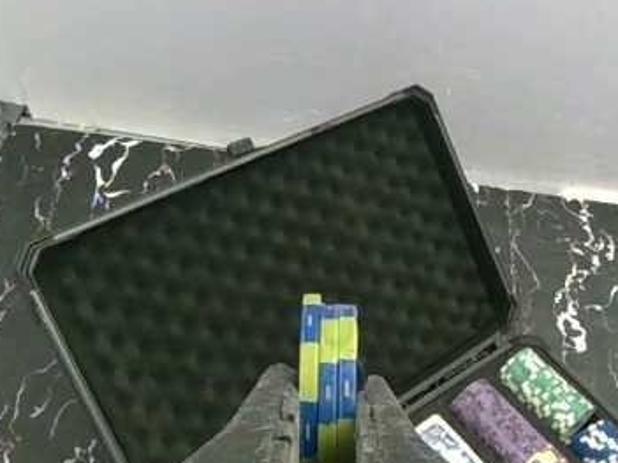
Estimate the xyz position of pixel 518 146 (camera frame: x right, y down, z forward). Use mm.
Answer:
(216, -86, 785)

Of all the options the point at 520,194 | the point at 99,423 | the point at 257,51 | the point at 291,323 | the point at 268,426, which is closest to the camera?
the point at 268,426

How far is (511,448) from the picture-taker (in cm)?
52.0

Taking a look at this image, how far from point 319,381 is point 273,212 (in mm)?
412

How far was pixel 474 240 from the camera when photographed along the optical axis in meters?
0.61

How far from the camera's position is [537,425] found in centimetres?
53.7

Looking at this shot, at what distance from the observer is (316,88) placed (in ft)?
2.51

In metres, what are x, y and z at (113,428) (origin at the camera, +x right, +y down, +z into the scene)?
(-0.120, 0.122, 0.466)

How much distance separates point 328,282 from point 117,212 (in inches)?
6.15

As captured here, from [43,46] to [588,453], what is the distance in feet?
2.02

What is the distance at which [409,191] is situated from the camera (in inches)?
23.62

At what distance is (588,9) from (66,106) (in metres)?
0.52

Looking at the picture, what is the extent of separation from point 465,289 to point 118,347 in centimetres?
27.9

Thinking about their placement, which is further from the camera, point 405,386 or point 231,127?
point 231,127

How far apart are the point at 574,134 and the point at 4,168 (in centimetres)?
56.3

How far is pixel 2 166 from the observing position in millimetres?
756

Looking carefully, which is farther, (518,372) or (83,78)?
(83,78)

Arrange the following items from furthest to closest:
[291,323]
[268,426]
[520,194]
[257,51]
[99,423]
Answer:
[520,194], [257,51], [291,323], [99,423], [268,426]

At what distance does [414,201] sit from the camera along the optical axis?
0.60 m

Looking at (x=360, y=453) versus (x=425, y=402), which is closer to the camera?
(x=360, y=453)

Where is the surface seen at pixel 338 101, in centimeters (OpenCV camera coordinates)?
(3.1, -12.8, 77.1)

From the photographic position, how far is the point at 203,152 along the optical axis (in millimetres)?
796

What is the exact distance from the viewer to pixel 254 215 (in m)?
0.53
